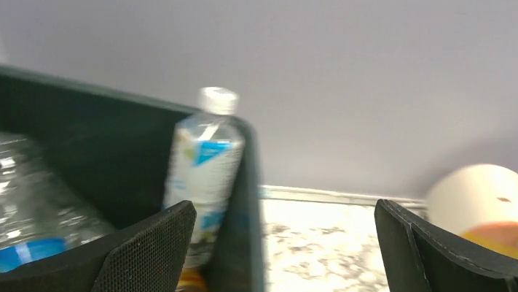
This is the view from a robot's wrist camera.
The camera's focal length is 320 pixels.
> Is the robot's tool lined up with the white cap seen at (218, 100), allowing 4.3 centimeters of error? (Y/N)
N
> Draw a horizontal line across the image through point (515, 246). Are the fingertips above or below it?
above
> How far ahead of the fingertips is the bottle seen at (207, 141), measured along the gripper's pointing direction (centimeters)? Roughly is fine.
12 centimeters
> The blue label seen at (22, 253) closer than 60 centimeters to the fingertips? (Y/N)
Y
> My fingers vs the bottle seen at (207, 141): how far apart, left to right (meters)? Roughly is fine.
0.07 meters to the left
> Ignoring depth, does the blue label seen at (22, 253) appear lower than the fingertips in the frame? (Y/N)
Y
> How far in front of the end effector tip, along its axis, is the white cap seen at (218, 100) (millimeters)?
148 millimeters
